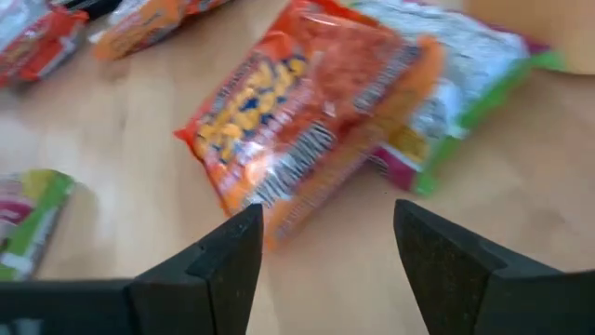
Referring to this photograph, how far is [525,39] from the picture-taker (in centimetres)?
15.7

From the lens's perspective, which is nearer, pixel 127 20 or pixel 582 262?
pixel 582 262

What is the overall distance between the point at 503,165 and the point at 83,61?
46.5 cm

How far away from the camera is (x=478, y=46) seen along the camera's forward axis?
156mm

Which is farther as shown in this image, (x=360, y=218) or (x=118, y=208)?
(x=118, y=208)

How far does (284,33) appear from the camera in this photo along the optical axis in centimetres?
17.6

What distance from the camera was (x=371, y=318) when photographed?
0.425 ft

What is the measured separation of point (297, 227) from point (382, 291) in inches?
2.12

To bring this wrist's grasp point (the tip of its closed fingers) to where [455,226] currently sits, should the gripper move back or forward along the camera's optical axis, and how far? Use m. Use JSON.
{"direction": "back", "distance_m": 0.027}

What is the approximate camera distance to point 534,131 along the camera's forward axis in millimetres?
160

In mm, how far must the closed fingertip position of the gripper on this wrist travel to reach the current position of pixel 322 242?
52

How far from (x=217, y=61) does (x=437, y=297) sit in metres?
0.281

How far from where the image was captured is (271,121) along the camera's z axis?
0.161m

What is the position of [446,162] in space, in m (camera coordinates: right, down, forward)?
(0.082, -0.003, 0.164)

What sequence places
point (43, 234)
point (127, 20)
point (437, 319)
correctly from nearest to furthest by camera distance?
point (437, 319)
point (43, 234)
point (127, 20)

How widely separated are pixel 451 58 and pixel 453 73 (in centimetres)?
1.3

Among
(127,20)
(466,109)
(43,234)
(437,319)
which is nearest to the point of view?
(437,319)

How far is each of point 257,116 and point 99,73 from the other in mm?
293

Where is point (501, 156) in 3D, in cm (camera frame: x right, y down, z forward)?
(10.8, -0.5, 15.6)

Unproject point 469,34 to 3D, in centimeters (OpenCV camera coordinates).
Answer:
(9.6, -7.3, 16.5)

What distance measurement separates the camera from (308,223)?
0.542 ft

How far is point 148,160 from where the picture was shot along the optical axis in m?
0.238

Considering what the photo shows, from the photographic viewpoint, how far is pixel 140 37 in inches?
13.09

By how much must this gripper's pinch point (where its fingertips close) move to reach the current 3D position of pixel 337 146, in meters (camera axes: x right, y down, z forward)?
(0.008, -0.028, 0.031)

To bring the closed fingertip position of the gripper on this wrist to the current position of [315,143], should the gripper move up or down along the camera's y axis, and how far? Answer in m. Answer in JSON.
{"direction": "up", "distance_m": 0.030}

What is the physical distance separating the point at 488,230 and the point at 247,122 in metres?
0.133

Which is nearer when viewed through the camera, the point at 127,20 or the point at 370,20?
the point at 370,20
